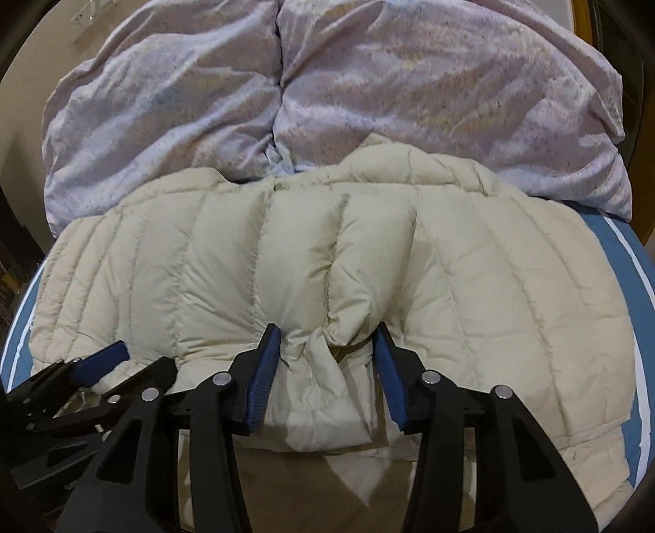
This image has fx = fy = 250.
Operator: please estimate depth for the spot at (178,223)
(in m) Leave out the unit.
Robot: 0.130
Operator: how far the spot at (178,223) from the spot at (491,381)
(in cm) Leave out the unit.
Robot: 18.2
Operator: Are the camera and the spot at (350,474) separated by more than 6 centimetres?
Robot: Yes.
